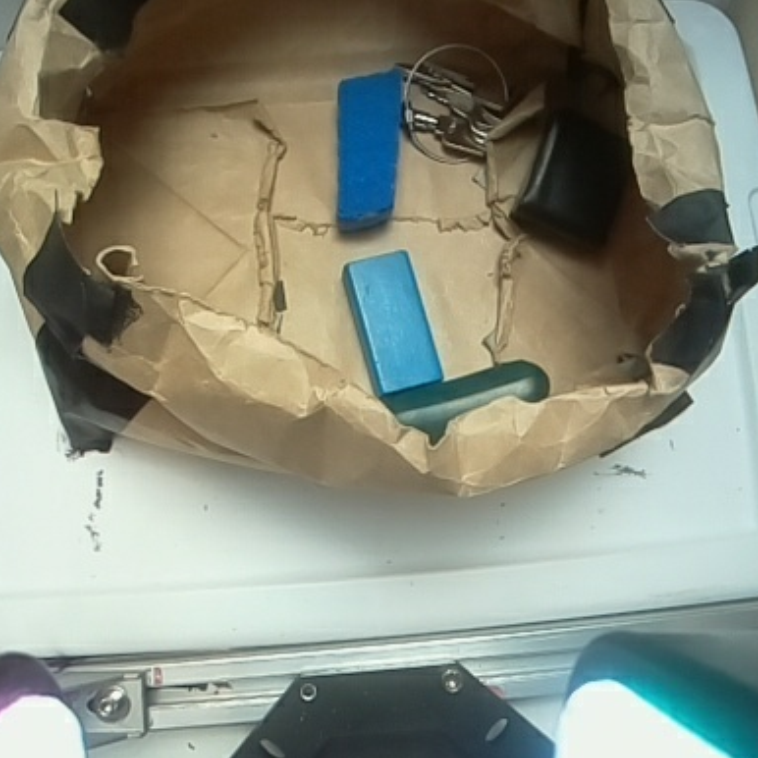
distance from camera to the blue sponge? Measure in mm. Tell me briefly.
290 millimeters, roughly.
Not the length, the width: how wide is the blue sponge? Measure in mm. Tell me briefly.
Somewhere near 27 millimeters.
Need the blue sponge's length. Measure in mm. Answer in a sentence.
My estimate is 72 millimeters.
